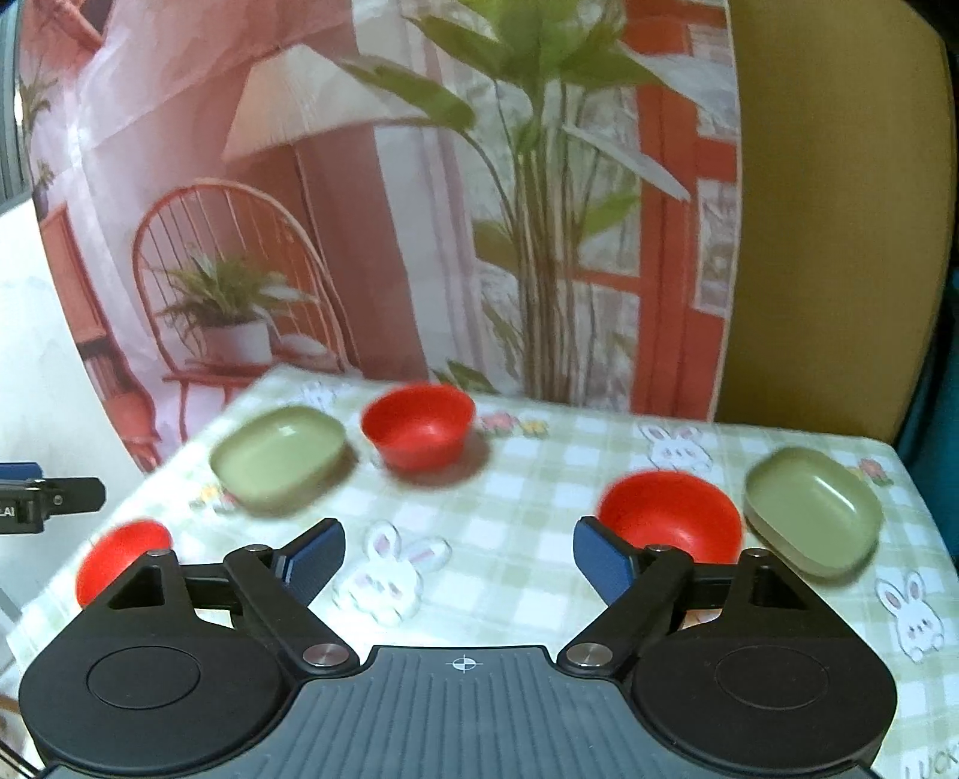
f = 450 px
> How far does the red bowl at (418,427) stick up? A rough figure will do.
About 46 mm.
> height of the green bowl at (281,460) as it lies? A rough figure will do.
About 35 mm.
